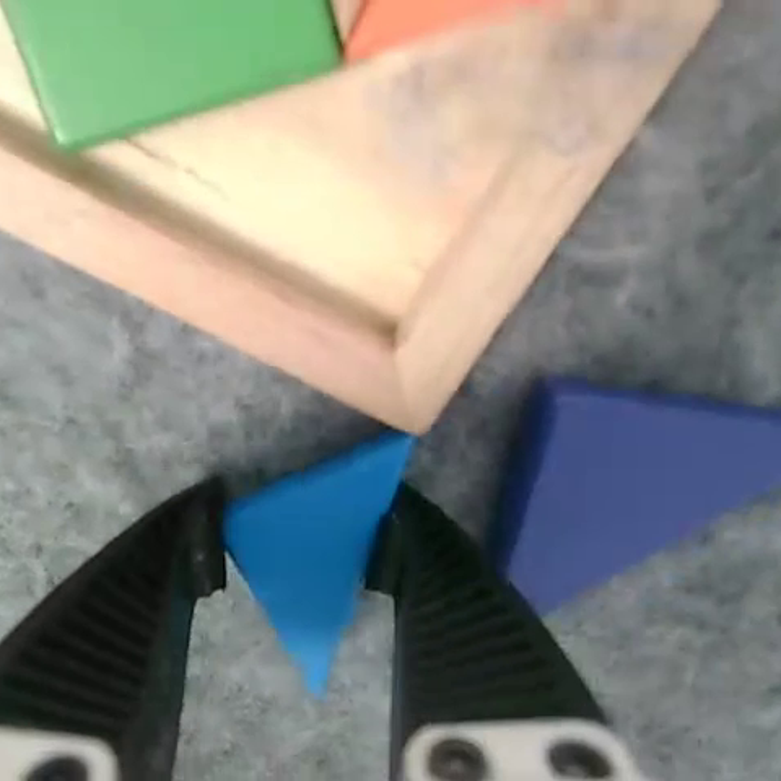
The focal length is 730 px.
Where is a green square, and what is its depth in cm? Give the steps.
Position in the image: (173, 54)
Endpoints: (28, 74), (316, 74)
Size in pixels = 316 − 28 = 288 px
Actual size ≈ 3.4 cm
Depth = focal length × actual size ÷ size in pixels = 730 × 3.4 ÷ 288 = 8.6 cm
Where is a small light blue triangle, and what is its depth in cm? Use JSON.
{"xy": [309, 545], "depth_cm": 11.6}
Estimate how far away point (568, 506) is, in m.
0.112
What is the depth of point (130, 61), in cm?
8.6
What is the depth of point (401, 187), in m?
0.096
